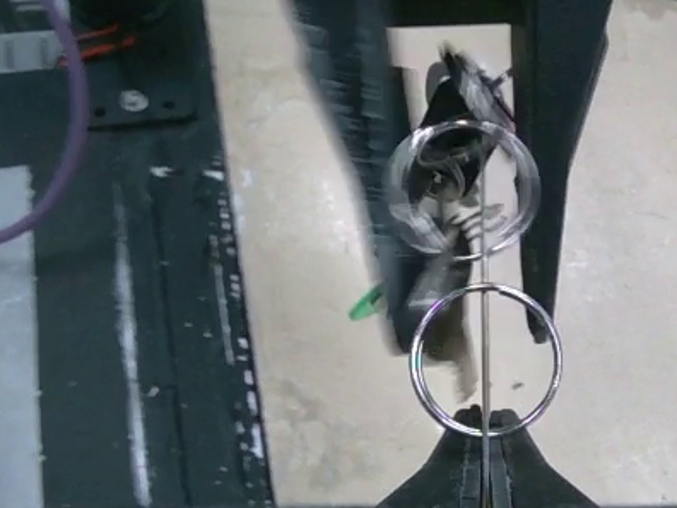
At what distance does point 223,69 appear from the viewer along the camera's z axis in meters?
0.523

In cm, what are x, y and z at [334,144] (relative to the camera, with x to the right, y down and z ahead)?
(0.0, -7.2, 50.2)

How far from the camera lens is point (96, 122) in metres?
0.497

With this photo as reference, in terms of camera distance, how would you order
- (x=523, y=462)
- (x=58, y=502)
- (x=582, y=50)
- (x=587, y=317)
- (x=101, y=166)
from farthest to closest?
(x=101, y=166)
(x=587, y=317)
(x=58, y=502)
(x=582, y=50)
(x=523, y=462)

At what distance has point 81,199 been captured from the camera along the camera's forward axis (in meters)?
0.482

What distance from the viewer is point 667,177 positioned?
0.490 metres

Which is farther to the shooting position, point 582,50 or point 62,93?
point 62,93

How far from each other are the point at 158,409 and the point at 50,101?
207mm

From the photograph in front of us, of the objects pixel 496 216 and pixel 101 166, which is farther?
pixel 101 166

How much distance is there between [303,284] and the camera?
46.8cm

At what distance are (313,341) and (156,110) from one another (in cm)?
17.9

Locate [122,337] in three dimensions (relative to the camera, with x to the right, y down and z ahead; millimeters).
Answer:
(-118, 47, 452)

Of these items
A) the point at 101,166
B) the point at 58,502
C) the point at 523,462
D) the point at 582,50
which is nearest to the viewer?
the point at 523,462

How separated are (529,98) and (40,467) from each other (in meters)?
0.381

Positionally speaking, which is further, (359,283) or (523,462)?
(359,283)

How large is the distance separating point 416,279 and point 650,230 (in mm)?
390

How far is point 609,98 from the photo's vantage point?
51.2 cm

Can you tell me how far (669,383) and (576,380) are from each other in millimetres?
61

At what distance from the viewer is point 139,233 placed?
476 millimetres

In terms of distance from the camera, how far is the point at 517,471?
9.3 cm

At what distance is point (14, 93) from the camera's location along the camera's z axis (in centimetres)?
50.8

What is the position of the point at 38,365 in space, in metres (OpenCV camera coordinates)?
(-0.159, 0.061, 0.447)

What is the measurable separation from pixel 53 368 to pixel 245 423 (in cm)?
10.7
